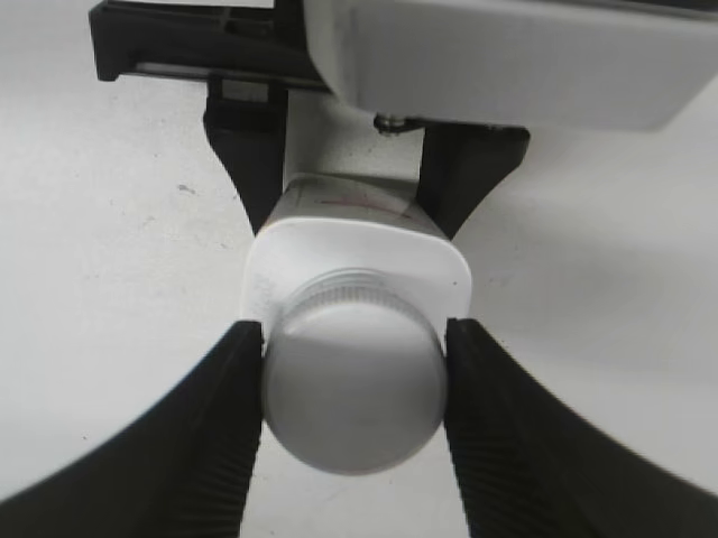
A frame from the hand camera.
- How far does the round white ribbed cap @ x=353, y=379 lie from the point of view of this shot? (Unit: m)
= 0.110
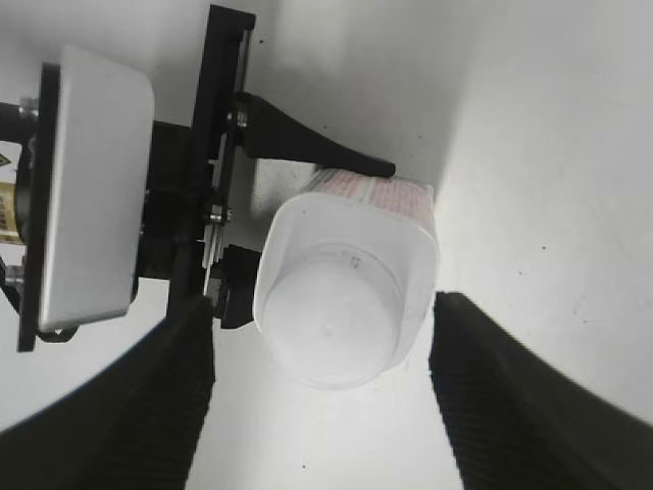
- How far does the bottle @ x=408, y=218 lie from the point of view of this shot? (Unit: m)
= 0.158
